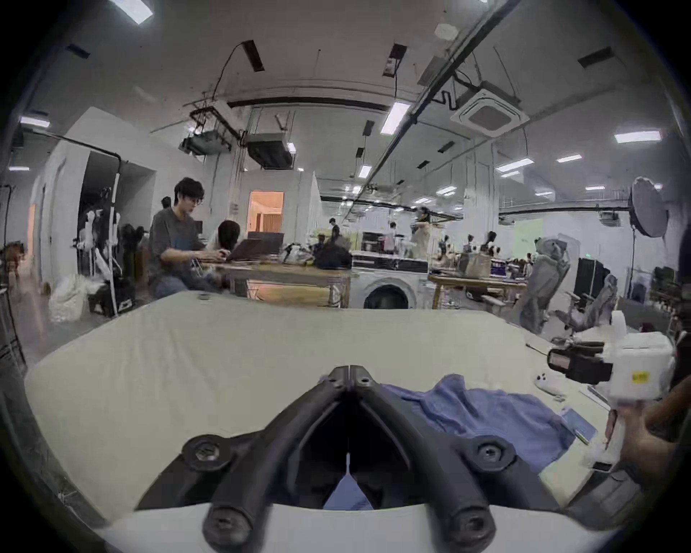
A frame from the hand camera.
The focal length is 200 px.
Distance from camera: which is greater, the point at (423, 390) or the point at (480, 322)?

point at (480, 322)

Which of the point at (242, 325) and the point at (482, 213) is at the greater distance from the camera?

point at (482, 213)

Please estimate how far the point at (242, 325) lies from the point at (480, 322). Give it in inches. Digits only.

47.1

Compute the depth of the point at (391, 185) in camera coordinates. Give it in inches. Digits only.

327.1

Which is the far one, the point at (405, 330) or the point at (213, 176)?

point at (213, 176)

